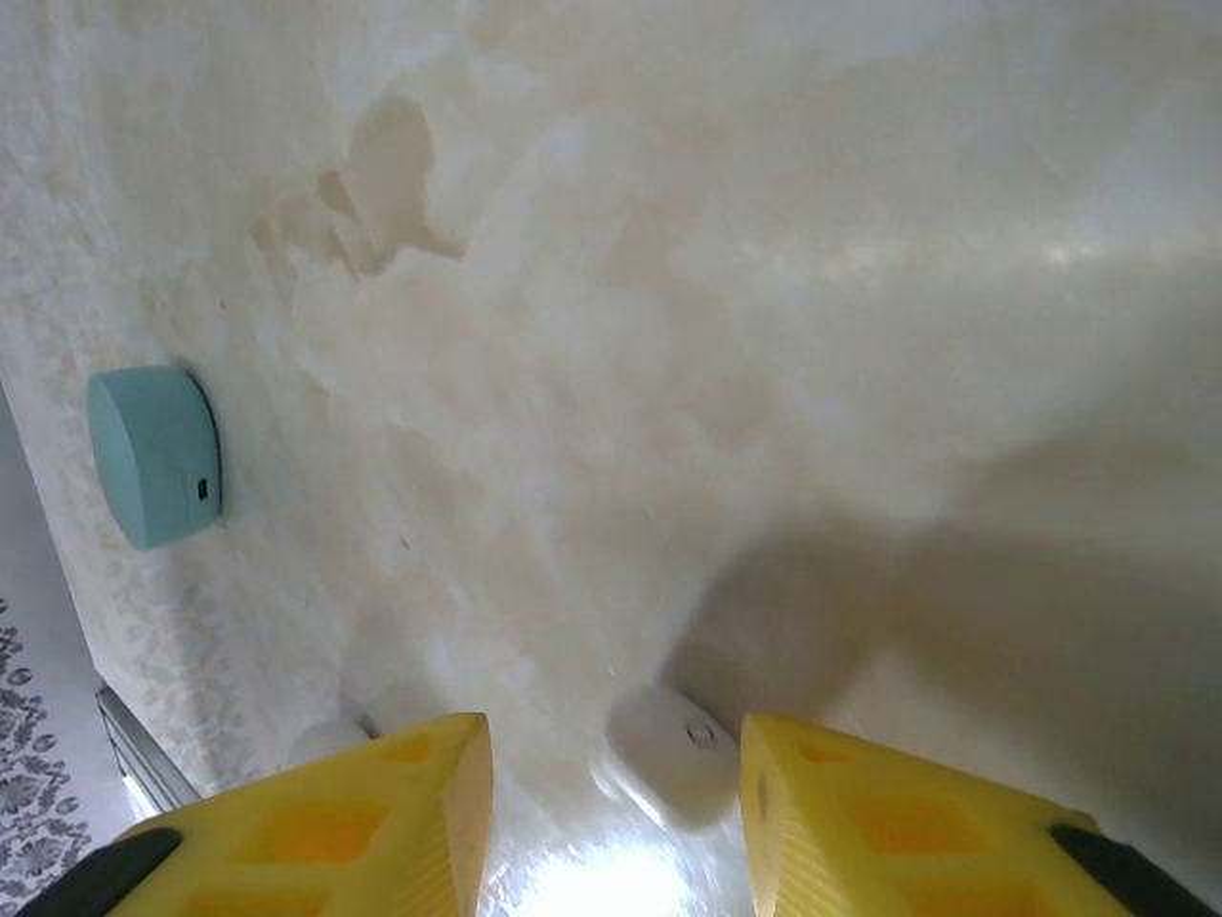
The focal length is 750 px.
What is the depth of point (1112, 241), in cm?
6.1
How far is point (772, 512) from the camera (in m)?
0.092
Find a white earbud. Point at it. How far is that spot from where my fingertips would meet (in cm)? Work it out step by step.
Where the fingertips would meet: pixel (616, 750), depth ≈ 9.3 cm
White earbud: pixel (671, 747), depth ≈ 10.4 cm
Ahead = object depth - fingertip depth = 10.4 - 9.3 = 1.1 cm
Right of the fingertips ≈ 0.8 cm
Down from the fingertips ≈ 0.4 cm
Distance = sqrt(ahead^2 + right^2 + down^2) = sqrt(1.1^2 + 0.8^2 + 0.4^2) = 1.4 cm
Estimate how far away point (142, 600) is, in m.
0.371
